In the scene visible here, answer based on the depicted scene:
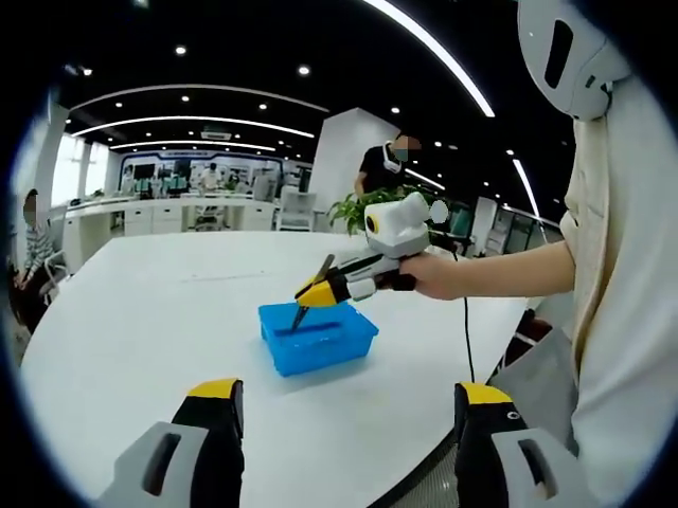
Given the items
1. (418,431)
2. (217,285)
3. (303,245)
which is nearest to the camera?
(418,431)

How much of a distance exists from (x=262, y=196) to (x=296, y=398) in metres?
3.355

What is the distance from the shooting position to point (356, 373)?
0.325 meters

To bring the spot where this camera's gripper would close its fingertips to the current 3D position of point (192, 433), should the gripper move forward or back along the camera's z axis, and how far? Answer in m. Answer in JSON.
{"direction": "back", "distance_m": 0.068}

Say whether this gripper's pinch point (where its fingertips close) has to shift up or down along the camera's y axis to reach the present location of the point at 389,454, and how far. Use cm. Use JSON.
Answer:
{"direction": "down", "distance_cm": 14.6}

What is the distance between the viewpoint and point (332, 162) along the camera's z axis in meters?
3.154

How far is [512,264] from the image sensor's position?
25.1 centimetres

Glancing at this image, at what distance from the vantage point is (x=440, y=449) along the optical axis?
0.210 metres

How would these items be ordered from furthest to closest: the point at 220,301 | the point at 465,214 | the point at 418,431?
1. the point at 465,214
2. the point at 220,301
3. the point at 418,431

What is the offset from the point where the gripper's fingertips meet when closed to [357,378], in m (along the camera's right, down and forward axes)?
(0.007, 0.096, 0.198)

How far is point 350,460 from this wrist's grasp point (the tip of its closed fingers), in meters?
0.156

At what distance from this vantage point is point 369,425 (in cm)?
23.2

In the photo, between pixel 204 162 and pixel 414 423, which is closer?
pixel 414 423

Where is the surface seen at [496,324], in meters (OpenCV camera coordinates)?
(0.456, 0.151, 0.581)

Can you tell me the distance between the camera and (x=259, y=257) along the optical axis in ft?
2.370

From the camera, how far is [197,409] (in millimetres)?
63

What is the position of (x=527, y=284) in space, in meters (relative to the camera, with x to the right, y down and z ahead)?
(0.245, 0.011, 0.239)

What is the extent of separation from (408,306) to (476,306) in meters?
0.302

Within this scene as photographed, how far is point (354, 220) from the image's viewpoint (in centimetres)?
85.2

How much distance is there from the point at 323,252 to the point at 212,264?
0.476 metres

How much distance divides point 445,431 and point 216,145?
5816 millimetres

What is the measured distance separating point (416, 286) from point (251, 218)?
8.759 ft

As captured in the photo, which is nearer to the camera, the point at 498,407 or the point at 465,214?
the point at 498,407

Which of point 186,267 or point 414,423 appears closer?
point 414,423

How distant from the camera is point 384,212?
257 mm

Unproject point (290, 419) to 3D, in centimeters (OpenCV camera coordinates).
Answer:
(-7.1, 17.1, 22.0)

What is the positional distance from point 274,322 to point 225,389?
0.288 meters
